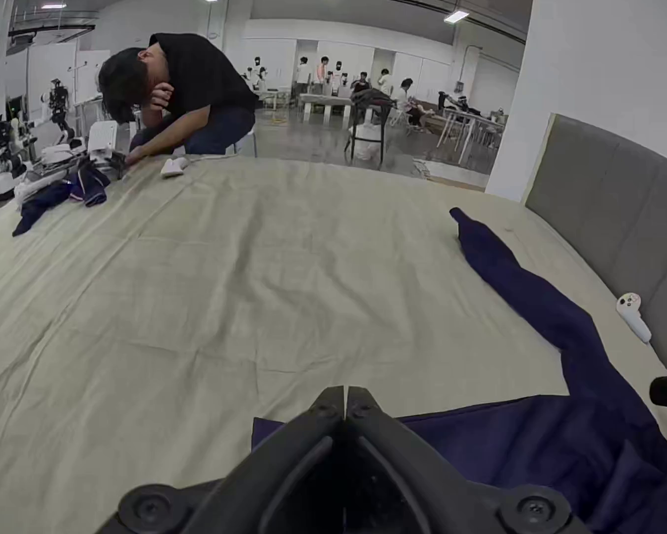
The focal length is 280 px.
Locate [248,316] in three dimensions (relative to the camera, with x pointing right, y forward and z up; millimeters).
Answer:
(-103, 326, -58)

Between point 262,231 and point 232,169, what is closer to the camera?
point 262,231

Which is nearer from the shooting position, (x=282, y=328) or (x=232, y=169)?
(x=282, y=328)

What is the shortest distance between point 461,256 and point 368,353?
30.6 centimetres

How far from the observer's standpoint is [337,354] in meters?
0.298

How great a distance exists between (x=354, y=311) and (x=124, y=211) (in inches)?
21.05

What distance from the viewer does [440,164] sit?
331.2cm

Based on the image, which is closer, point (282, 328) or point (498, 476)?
point (498, 476)

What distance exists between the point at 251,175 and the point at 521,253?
2.318 feet

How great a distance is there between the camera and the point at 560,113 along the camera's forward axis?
75.4 cm

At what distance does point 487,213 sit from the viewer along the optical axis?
0.729 meters

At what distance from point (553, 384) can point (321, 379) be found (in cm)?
30.4

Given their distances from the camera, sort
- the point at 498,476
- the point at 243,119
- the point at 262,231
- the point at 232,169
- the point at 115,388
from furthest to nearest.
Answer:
the point at 243,119, the point at 232,169, the point at 262,231, the point at 115,388, the point at 498,476

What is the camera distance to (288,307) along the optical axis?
34.6cm

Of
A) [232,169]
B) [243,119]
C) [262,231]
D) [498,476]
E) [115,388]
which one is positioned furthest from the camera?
[243,119]

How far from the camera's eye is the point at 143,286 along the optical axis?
1.116ft

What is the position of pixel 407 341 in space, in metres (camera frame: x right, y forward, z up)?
(0.088, 0.321, -0.089)

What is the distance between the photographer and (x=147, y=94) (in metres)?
0.742

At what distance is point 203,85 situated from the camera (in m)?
0.853

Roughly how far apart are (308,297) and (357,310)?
6.5 centimetres

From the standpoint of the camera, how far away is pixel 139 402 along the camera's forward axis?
21.3 cm

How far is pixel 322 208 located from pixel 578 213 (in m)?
0.766

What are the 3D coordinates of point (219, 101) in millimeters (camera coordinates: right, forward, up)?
(-448, 921, 641)
